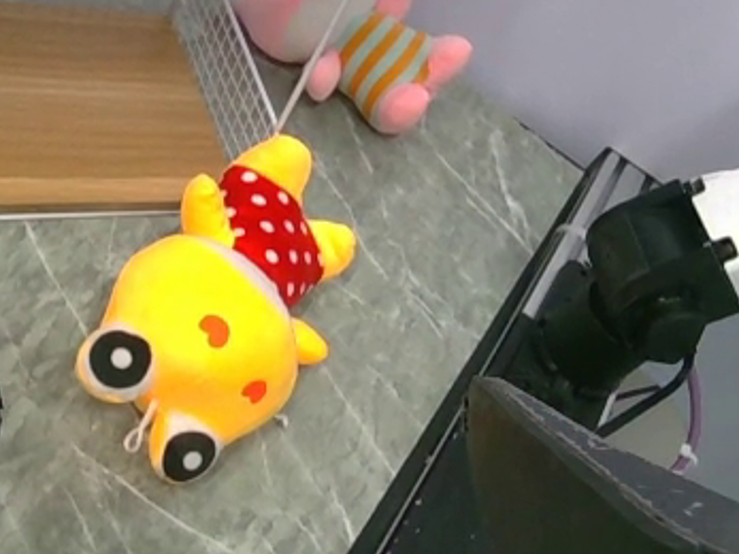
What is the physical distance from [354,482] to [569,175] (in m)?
0.407

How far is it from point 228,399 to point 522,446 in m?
0.305

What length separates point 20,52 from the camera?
0.543 m

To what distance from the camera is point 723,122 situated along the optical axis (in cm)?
77.1

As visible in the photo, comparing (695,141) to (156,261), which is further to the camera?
(695,141)

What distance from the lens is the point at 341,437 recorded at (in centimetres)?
49.2

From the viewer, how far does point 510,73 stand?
823 mm

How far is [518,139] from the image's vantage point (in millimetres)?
774

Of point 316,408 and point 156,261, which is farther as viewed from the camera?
point 316,408

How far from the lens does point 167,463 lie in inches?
15.80

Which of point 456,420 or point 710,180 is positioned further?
point 456,420

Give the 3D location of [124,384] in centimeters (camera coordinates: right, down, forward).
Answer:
(-11.6, 5.1, 38.3)

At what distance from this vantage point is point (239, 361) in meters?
0.400

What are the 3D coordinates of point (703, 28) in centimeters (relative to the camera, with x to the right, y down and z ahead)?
(27.5, -20.6, 73.3)

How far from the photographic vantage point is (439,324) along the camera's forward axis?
58.7 cm

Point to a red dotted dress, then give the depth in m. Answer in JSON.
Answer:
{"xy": [271, 235], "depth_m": 0.476}

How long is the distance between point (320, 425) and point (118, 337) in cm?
15.1

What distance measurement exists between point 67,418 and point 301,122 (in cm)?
31.9
